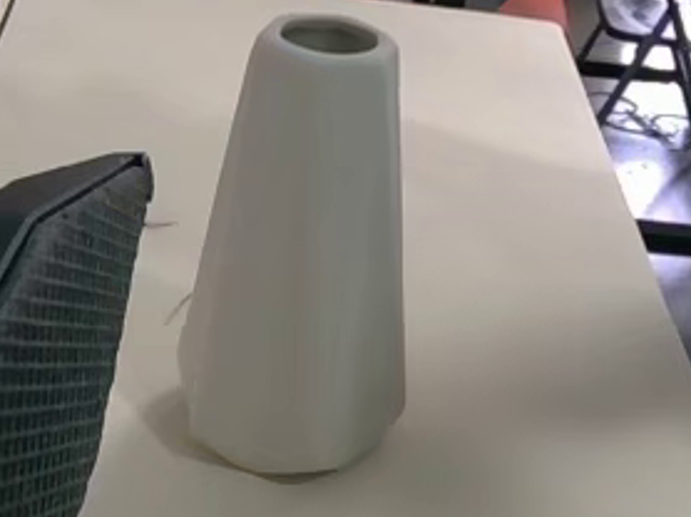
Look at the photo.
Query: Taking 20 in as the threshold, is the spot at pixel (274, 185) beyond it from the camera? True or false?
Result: false
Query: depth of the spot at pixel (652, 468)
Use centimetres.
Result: ~37.4 cm
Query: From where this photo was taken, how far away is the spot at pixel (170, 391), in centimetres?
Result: ~38.3 cm
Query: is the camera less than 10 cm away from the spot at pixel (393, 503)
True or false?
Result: false
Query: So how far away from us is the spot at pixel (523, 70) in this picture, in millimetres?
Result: ~724 mm
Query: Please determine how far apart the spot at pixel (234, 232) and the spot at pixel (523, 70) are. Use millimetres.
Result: ~463 mm
